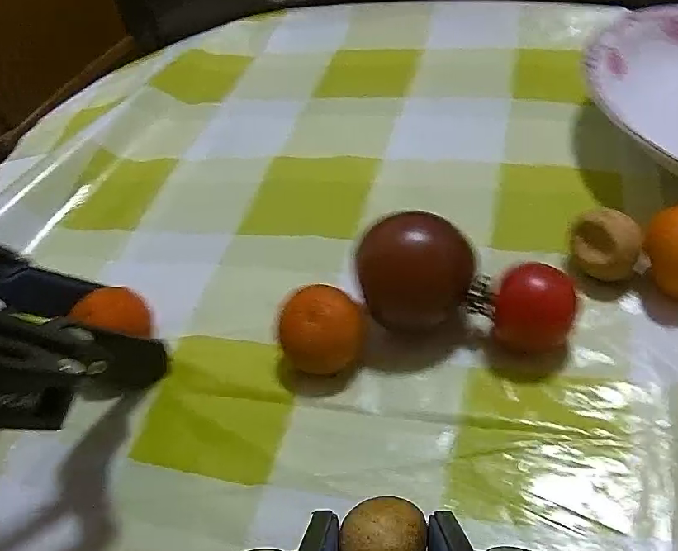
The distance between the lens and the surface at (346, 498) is 179 mm.
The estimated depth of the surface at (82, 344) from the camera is 177 mm.
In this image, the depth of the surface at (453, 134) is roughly 295 mm.
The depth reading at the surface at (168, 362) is 223 mm.
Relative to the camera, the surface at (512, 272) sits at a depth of 197 mm.
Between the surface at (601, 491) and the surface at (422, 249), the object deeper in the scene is the surface at (422, 249).
